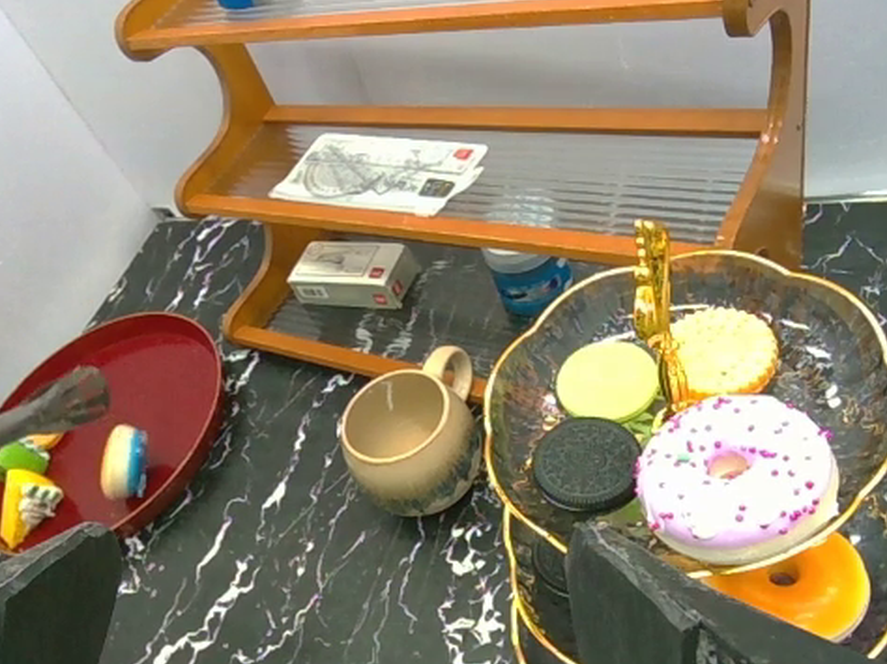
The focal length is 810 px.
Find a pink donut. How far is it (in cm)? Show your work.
Pixel: (738, 479)
Edges: (645, 507), (829, 450)
Span in the image = √((829 − 645)² + (507 − 450)²) = 193 px
True span ≈ 6.4 cm
Depth = focal length × true span / span in the image = 810 × 6.4 / 193 = 26.9 cm
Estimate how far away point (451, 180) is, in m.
0.608
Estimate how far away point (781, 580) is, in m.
0.363
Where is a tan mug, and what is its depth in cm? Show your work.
Pixel: (386, 423)
Edges: (389, 372), (452, 504)
Span in the image = √((452 − 389)² + (504 − 372)²) = 146 px
True span ≈ 11.0 cm
Depth = focal length × true span / span in the image = 810 × 11.0 / 146 = 61.0 cm
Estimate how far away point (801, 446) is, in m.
0.280
